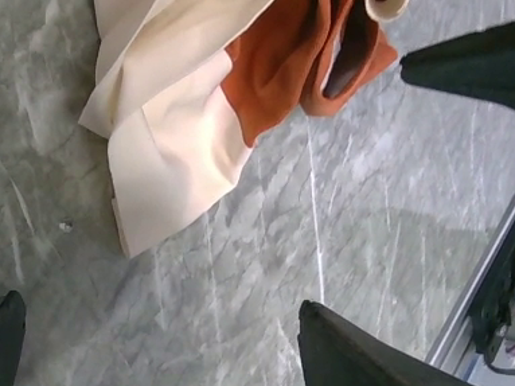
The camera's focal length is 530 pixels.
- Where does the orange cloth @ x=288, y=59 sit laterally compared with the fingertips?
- Right: 3.9 cm.
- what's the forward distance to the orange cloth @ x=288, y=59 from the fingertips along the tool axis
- 7.2 cm.
